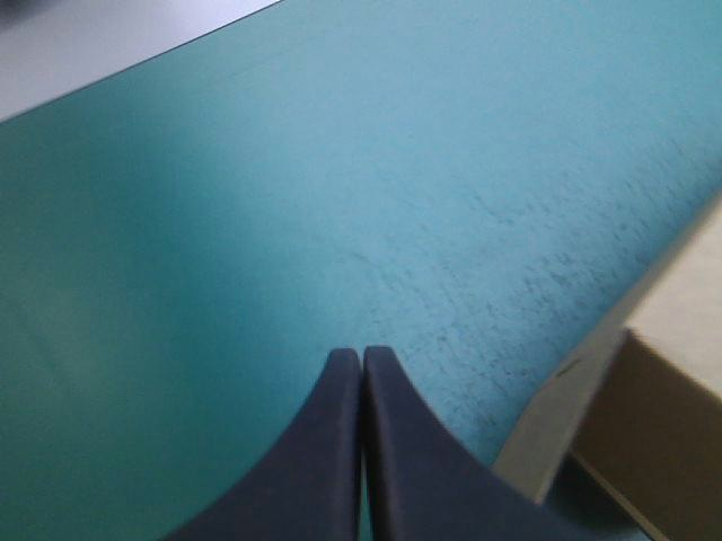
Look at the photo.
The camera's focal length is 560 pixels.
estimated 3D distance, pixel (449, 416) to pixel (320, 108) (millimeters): 260
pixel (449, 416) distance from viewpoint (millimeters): 355
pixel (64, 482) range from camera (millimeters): 364
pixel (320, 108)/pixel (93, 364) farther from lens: pixel (320, 108)
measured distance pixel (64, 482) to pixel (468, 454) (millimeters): 374
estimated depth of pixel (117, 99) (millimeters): 492
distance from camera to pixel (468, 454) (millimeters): 77
